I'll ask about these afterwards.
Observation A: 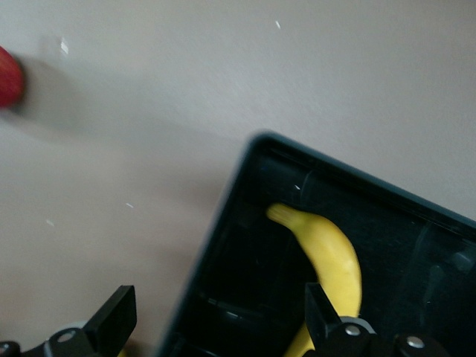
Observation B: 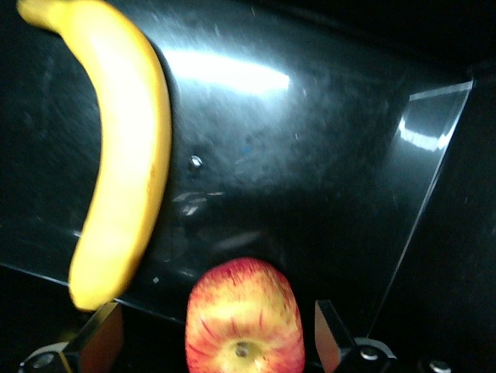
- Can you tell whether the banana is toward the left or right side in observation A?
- right
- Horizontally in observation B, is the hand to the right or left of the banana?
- right
